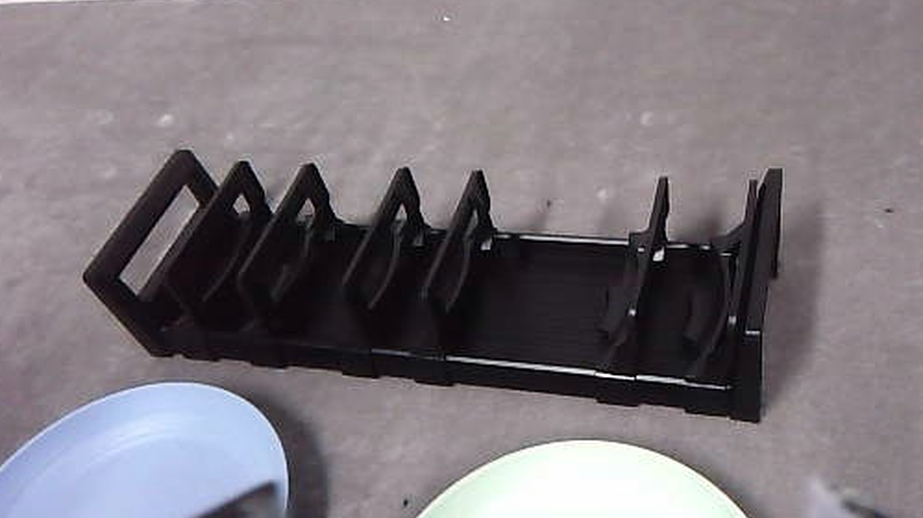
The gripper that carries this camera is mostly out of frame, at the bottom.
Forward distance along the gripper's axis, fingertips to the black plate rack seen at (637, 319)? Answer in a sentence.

Looking down the gripper's axis, the fingertips are behind the black plate rack by 32.4 cm.

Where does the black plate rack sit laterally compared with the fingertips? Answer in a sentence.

The left/right displacement of the black plate rack relative to the tool tip is 4.2 cm right.

